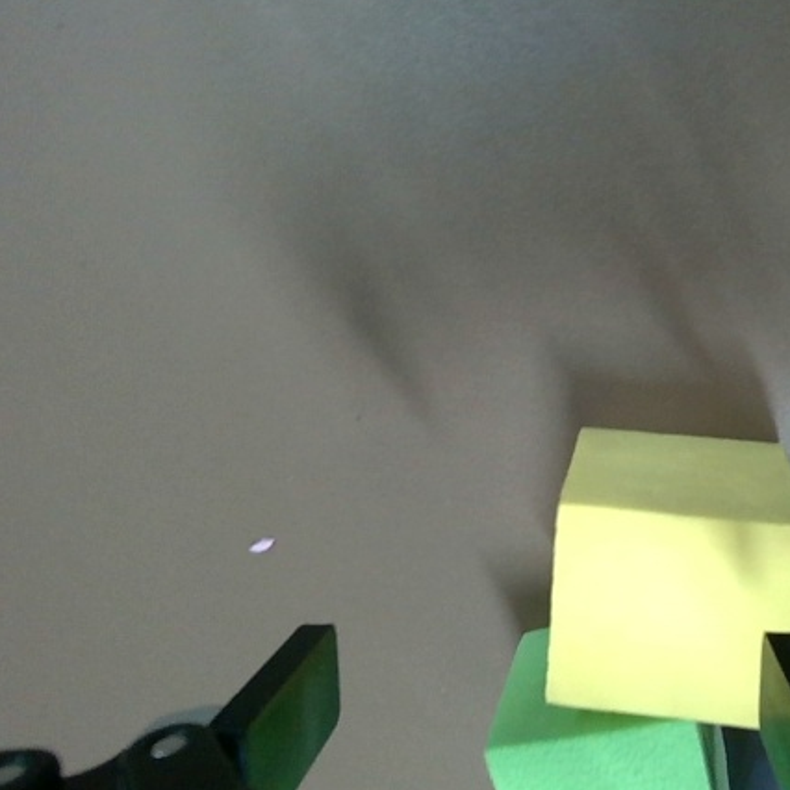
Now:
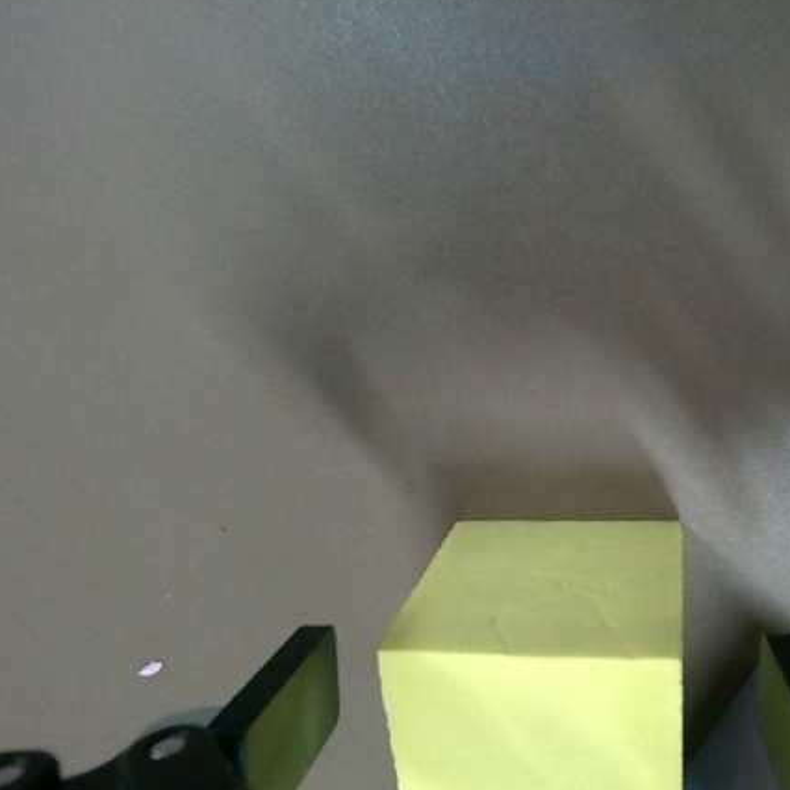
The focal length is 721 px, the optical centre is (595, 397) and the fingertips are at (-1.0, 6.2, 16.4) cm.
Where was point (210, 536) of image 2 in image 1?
[346, 423]
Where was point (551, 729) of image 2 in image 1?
[700, 583]
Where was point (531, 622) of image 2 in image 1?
[684, 496]
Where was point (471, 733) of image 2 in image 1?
[629, 583]
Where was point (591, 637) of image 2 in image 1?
[739, 508]
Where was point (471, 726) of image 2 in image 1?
[630, 576]
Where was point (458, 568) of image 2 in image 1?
[602, 458]
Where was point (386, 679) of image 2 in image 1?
[563, 530]
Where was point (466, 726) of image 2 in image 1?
[625, 576]
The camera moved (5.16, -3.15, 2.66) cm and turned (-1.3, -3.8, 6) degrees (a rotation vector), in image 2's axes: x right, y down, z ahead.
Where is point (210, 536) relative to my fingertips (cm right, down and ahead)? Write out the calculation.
Match in image 1: (346, 423)
Lens distortion: small
With the camera's turn undone = (346, 423) rotated by (1.3, 3.8, -6) degrees = (402, 429)
Parallax in x = 402 - 210 = 192 px
Pixels from centre = 402 - 595 = -193 px
Depth = (focal length * move right - pixels from centre * move ahead) / parallax = (721 * 5.16 - (-193) * 2.66) / 192 = (3720.36 - (-513.38)) / 192 = 4233.74 / 192 = 22.1 cm
Right of the camera: about -12.0 cm
Down from the camera: about 4.3 cm
Offset = (right, down, depth) - fingertips = (-12.0, 4.3, 22.1) - (-1.0, 6.2, 16.4) = (-11.0, -1.9, 5.7) cm
Between the fingers? no
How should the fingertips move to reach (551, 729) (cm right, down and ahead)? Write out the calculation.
Match in image 1: (700, 583)
Lens distortion: small
With the camera's turn undone = (700, 583) rotated by (1.3, 3.8, -6) degrees = (767, 553)
Parallax in x = 767 - 551 = 216 px
Pixels from centre = 767 - 595 = 172 px
Depth = (focal length * move right - pixels from centre * move ahead) / parallax = (721 * 5.16 - 172 * 2.66) / 216 = (3720.36 - 457.52) / 216 = 3262.84 / 216 = 15.1 cm
Right of the camera = (x - centre x) * depth / focal length = (551 - 595) * 15.1 / 721 = -0.9 cm
Down from the camera = (y - centre y) * depth / focal length = (729 - 397) * 15.1 / 721 = 7.0 cm
Offset = (right, down, depth) - fingertips = (-0.9, 7.0, 15.1) - (-1.0, 6.2, 16.4) = (0.1, 0.8, -1.3) cm
Between the fingers? yes
